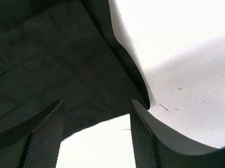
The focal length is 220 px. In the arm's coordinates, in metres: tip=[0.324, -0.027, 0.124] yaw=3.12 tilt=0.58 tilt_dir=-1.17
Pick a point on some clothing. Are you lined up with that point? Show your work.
Clothing: at (12, 40)
Going straight down, the gripper lands at: (124, 62)
Offset right in the image: about -0.145 m
Offset up in the image: about 0.019 m
Image right, in the arm's axes = (cos(yaw), sin(yaw)) = (cos(3.12), sin(3.12)) = (-1.000, 0.022)
Image up, in the arm's axes = (-sin(yaw), cos(yaw)) = (-0.022, -1.000)
Move = offset right * image right + offset up * image up = -0.145 * (-1.000, 0.022) + 0.019 * (-0.022, -1.000) = (0.145, -0.022) m
Goal = tip + move = (0.324, -0.027) + (0.145, -0.022) = (0.469, -0.049) m
Length of the move = sqrt(0.145^2 + (-0.022)^2) = 0.147 m
Lined up (within 0.02 m)? 0.147 >= 0.02, so no
